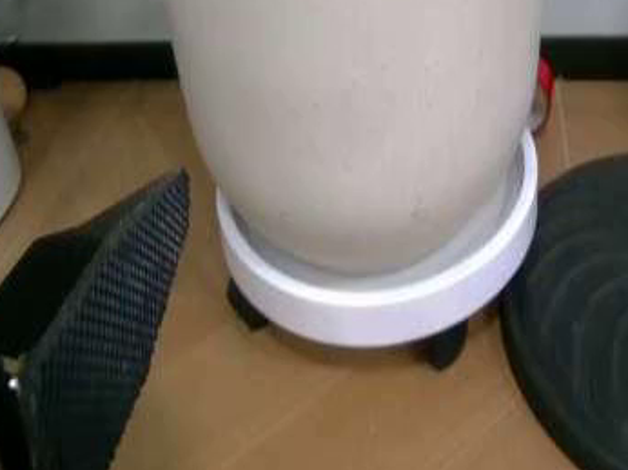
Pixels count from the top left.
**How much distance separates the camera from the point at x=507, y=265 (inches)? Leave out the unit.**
24.3

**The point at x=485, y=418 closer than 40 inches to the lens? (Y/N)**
Y.

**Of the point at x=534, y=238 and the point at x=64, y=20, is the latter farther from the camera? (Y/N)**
Y.

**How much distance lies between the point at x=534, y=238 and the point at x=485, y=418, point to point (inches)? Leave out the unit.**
6.9

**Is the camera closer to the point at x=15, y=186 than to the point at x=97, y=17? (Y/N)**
Y.

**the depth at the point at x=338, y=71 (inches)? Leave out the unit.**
18.2

